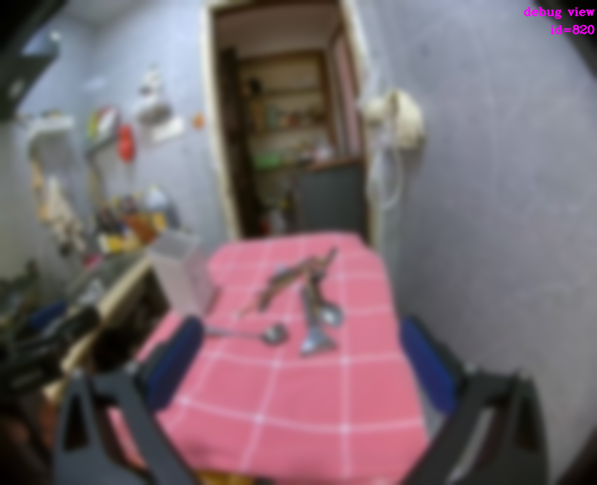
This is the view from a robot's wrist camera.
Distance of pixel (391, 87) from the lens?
About 809 mm.
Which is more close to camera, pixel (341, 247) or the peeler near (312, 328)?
the peeler near (312, 328)
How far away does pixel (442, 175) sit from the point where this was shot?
I'd say 659 mm.
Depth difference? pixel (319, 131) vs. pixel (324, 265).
The gap is 1555 mm.
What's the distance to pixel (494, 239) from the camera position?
The depth is 451 mm.
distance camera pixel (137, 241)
Roughly 876 mm from the viewpoint.
